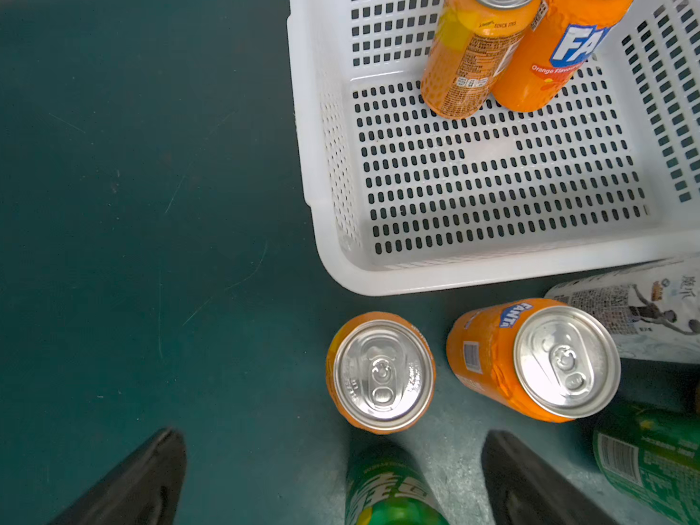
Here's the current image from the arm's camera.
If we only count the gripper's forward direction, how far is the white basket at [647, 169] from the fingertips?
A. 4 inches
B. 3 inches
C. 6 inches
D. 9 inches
D
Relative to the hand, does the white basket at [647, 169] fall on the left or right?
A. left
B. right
B
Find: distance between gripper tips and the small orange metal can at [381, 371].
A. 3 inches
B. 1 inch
A
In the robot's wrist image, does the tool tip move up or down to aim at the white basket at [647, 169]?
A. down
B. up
B
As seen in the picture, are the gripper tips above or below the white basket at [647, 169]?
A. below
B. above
A
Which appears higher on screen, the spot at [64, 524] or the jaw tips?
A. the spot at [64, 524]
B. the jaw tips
B
